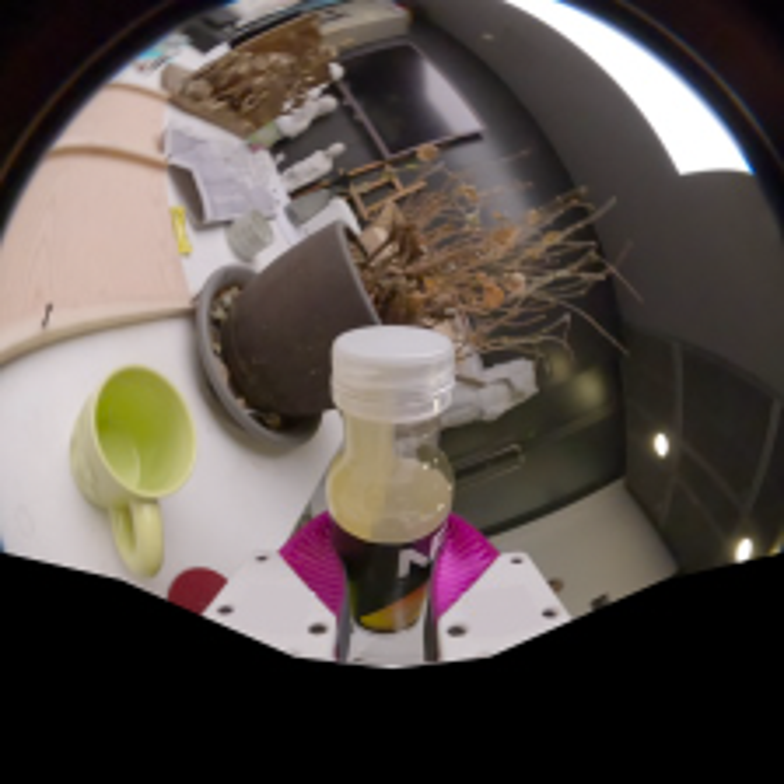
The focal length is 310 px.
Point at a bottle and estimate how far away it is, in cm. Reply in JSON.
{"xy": [390, 484], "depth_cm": 9.0}
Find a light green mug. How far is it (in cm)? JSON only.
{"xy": [148, 428], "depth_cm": 16.4}
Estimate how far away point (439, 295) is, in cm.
34.4
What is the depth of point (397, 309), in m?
0.33
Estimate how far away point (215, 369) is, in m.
0.27
